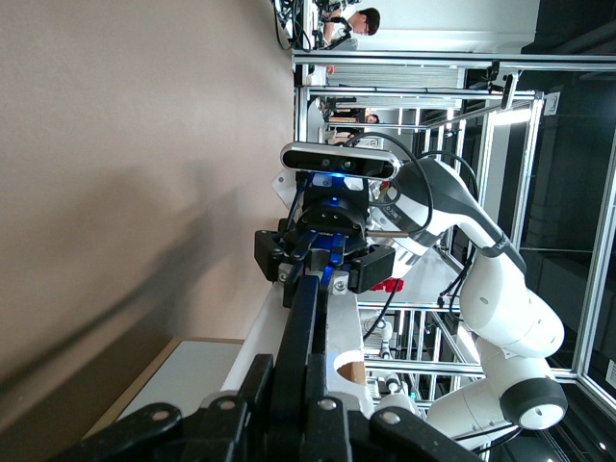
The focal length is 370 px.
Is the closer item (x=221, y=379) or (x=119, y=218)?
(x=119, y=218)

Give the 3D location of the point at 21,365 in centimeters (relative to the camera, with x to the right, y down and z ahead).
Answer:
(-16.5, 7.4, 21.1)

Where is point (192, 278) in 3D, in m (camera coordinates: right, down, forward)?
(-0.148, 0.054, 0.466)

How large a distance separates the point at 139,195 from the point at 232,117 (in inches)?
12.40

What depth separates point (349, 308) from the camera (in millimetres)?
289

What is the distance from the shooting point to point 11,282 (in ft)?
0.661

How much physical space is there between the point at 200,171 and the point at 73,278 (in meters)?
0.252

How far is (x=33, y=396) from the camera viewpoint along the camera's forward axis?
0.220 metres

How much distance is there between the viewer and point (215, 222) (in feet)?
1.781

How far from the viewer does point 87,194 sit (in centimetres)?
26.0

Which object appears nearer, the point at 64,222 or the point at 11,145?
the point at 11,145

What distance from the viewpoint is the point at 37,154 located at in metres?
0.215

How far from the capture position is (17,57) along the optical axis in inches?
7.89

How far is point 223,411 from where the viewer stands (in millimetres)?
114

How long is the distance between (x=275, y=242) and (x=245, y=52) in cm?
48.6

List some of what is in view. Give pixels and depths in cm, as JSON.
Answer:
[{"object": "bar", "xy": [301, 326], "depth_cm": 17.6}]

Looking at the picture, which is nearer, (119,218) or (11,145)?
(11,145)

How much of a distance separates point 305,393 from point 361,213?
23.4 centimetres
